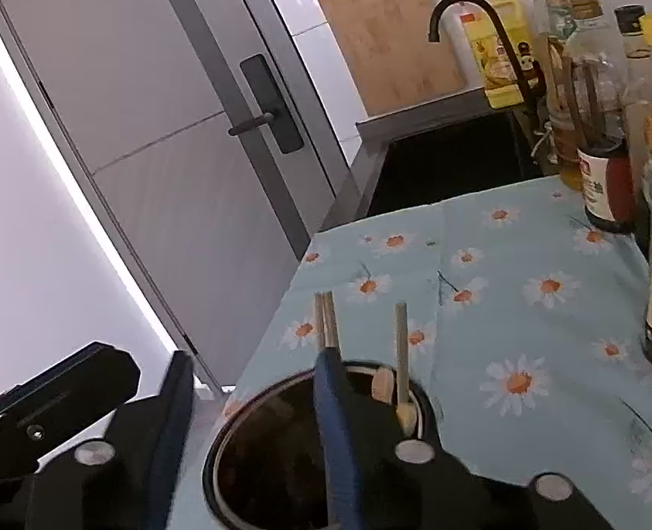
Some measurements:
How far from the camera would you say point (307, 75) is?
It's roughly 115.0 cm from the lens.

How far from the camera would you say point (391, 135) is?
It's roughly 112.3 cm from the lens.

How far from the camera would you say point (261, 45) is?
It's roughly 113.3 cm from the lens.

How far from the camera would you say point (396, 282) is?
It's roughly 58.9 cm from the lens.

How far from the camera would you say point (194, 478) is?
It's roughly 41.5 cm from the lens.

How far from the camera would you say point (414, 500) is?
It's roughly 7.7 cm from the lens.

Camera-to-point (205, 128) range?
Approximately 130.9 cm.

